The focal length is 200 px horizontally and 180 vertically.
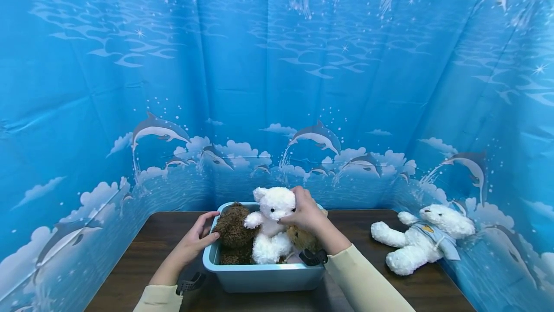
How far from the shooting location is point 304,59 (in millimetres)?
593

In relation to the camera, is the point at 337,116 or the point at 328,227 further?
the point at 337,116

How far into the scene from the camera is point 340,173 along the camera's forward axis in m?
0.805

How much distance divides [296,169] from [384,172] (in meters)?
0.345

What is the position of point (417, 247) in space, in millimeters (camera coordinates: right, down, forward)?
(411, 312, 626)

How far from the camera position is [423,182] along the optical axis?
0.770 m

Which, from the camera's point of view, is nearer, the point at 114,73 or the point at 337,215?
the point at 114,73

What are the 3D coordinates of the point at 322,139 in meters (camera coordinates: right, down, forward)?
(0.138, -0.062, 0.720)

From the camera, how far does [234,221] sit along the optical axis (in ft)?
1.744

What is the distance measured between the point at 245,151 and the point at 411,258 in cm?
63.9

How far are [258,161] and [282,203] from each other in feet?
0.944

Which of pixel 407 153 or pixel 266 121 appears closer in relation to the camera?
pixel 266 121

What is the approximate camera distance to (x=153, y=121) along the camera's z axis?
669 mm

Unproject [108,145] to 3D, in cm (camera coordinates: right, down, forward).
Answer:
(-44.5, -2.7, 52.1)

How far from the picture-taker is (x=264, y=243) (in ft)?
1.775

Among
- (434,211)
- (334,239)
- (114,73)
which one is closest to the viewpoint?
(334,239)

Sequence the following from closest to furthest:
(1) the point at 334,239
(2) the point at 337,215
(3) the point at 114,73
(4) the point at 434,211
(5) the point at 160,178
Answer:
(1) the point at 334,239 → (3) the point at 114,73 → (4) the point at 434,211 → (5) the point at 160,178 → (2) the point at 337,215

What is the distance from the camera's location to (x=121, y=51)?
53.2 cm

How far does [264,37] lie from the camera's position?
573 millimetres

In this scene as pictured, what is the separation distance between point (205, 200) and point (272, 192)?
488mm

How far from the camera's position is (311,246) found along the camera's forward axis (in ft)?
1.635

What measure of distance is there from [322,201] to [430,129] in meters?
0.494

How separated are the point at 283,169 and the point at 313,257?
41.2 cm
